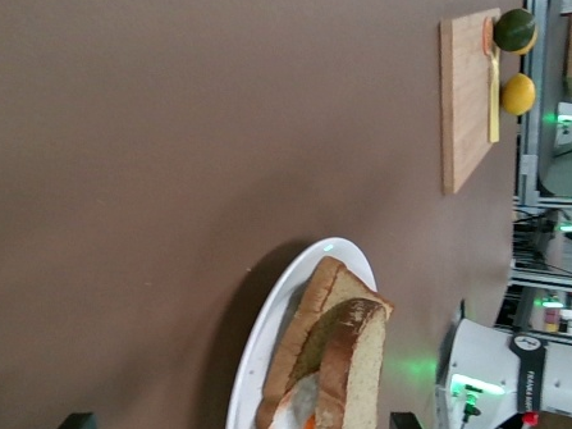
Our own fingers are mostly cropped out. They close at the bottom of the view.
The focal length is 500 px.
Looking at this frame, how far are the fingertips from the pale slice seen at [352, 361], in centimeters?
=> 15.5
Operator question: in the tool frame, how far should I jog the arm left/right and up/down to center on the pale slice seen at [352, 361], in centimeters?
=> 5.8 right and 2.8 down
